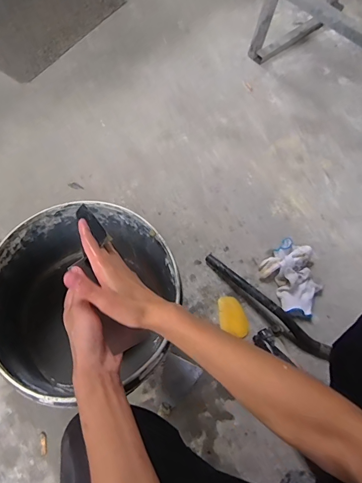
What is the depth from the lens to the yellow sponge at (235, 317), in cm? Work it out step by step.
Edge pixels: (233, 297), (233, 335)
Actual size parallel to the image plane: about 9.5 cm
Size in the image = 335 - 297 = 38 px
Focal length: about 360 px
Depth = focal length * actual size / size in the image = 360 * 9.5 / 38 = 90.0 cm
